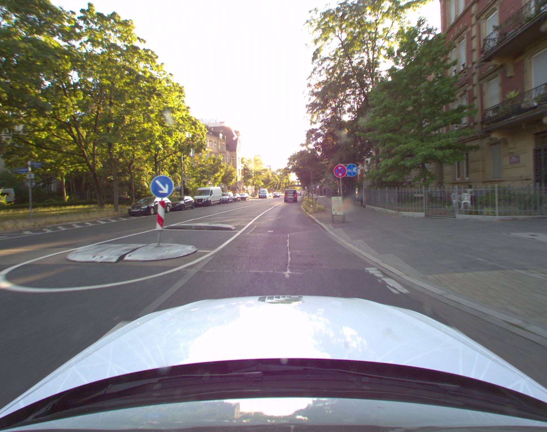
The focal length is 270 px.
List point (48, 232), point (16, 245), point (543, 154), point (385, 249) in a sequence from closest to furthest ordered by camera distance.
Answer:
point (385, 249) → point (16, 245) → point (543, 154) → point (48, 232)

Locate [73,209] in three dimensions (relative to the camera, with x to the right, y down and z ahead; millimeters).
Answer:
(-18748, -681, 26106)

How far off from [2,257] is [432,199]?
2121cm

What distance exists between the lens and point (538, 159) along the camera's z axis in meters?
12.2

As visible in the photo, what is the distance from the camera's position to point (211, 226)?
40.5ft

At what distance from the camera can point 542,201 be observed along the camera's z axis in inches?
413

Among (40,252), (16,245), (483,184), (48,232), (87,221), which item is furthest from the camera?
(87,221)

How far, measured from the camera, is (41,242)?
10168mm

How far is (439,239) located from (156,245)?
8497 mm

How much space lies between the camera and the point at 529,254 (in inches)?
232

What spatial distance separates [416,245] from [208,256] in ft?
18.2

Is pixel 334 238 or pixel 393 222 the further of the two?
pixel 393 222

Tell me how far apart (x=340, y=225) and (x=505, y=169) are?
9632 millimetres

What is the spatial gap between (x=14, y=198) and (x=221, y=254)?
41.9m

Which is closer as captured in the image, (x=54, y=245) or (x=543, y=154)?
(x=54, y=245)

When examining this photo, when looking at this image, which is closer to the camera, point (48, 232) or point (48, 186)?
point (48, 232)

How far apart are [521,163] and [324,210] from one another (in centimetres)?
1129

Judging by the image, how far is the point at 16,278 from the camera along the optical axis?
5489 millimetres

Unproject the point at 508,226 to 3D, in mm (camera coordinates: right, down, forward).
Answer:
(8072, 318, 9391)

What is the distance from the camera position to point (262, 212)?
2274cm

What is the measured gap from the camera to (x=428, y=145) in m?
14.4

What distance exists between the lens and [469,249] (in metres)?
6.63

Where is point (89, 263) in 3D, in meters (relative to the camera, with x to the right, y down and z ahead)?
(-4.15, 1.05, 6.38)
